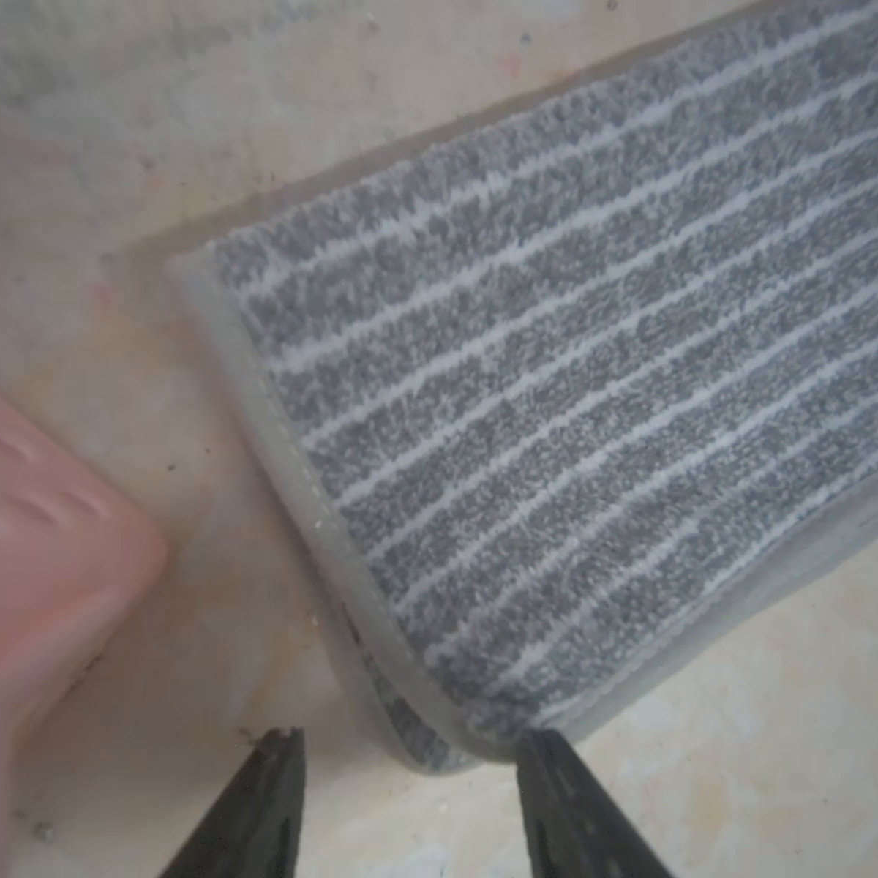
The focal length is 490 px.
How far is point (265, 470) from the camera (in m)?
0.109
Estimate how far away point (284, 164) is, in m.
0.107
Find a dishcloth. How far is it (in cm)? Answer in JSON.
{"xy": [667, 381], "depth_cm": 11.4}
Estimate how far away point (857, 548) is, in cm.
13.5
